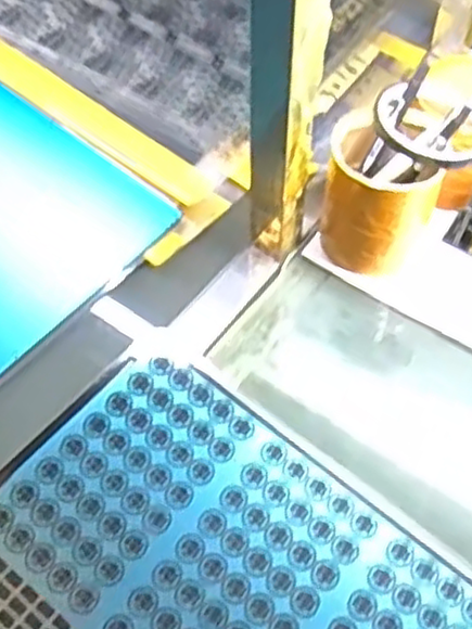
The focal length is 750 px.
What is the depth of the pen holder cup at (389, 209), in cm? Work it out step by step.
Endpoints: (369, 108), (369, 276)
True size ≈ 12.4 cm
Size in pixels = 276 - 108 = 168 px
Distance = focal length · true size / size in pixels = 750 · 12.4 / 168 = 55.4 cm
